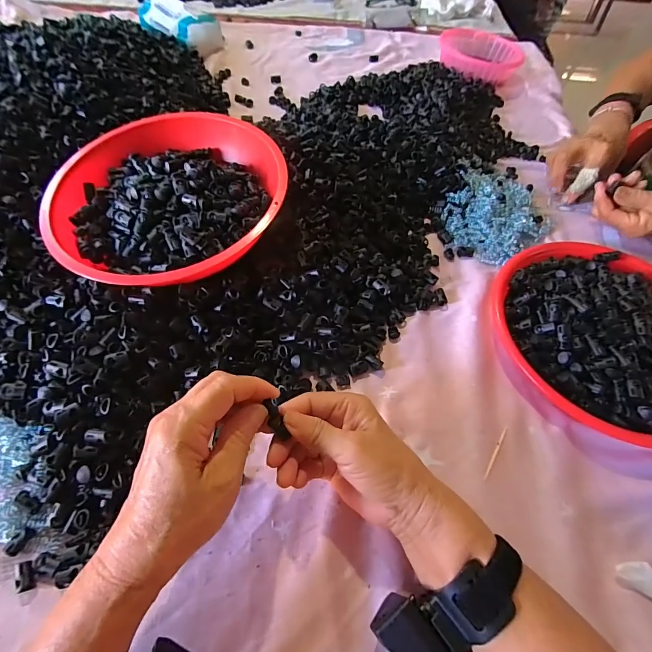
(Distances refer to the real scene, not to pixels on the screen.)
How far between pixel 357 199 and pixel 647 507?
0.427 m

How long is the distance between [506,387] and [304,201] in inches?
12.14

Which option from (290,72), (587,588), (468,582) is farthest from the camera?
(290,72)

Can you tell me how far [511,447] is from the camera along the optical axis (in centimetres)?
34.6

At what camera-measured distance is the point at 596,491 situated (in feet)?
1.077

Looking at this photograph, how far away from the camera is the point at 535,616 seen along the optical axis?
0.755ft

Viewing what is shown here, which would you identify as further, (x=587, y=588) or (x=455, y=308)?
(x=455, y=308)

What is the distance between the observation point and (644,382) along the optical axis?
1.188 feet

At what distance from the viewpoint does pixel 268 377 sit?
35.7cm

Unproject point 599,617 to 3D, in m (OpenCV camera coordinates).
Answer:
(0.207, 0.221, 0.274)

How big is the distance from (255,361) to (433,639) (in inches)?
10.07

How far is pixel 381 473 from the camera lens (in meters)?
0.252

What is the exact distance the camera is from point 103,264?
0.385 meters

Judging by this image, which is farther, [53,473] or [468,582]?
[53,473]

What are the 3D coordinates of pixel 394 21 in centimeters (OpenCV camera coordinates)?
(16.6, -73.5, 87.6)

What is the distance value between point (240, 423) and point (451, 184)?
43.4 centimetres

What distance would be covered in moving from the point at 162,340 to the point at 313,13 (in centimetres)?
96.5

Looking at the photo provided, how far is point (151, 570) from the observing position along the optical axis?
19.9 centimetres

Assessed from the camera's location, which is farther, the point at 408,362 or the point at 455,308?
the point at 455,308

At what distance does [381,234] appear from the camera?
0.452 m

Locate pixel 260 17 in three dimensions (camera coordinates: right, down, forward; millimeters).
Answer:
(-158, -745, 877)

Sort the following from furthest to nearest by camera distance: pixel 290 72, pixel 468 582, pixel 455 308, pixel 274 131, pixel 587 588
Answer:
pixel 290 72, pixel 274 131, pixel 455 308, pixel 587 588, pixel 468 582

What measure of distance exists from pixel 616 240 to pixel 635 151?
0.427 metres
